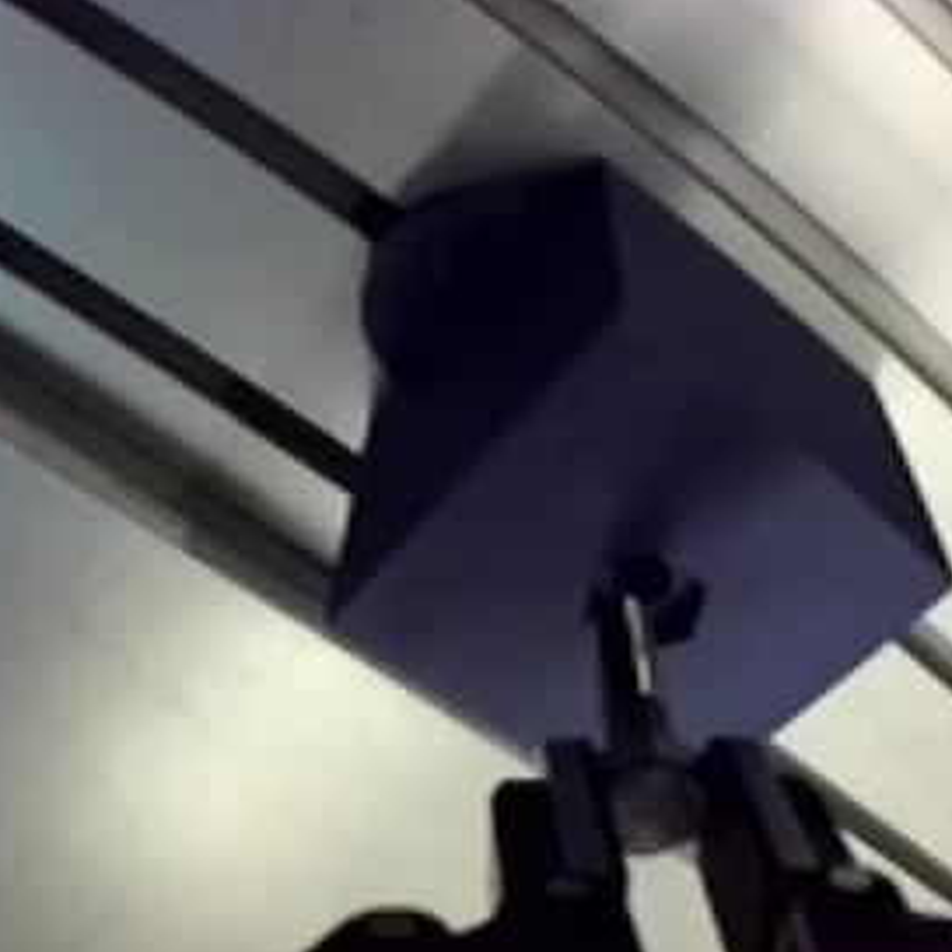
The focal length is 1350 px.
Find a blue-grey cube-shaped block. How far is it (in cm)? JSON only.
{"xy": [621, 418], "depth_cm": 19.2}
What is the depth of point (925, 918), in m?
0.130
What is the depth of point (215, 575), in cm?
28.8
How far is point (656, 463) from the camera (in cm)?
19.7
